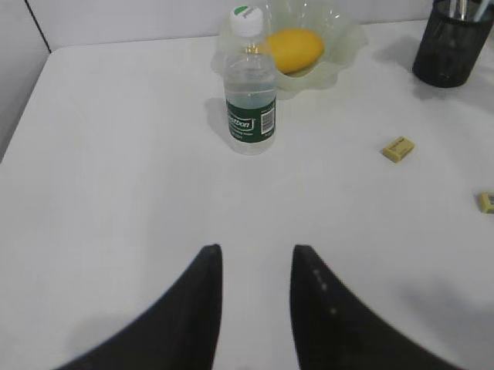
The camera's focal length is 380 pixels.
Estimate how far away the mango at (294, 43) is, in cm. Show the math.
Real size ~ 6.2 cm
Opposite edges: (287, 28), (306, 66)
Apparent size = sqrt((306 - 287)**2 + (66 - 28)**2) = 42 px
Depth = focal length * real size / apparent size = 380 * 6.2 / 42 = 56.1 cm
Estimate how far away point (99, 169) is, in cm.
45.9
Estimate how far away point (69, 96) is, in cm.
55.5
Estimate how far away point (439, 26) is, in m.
0.50
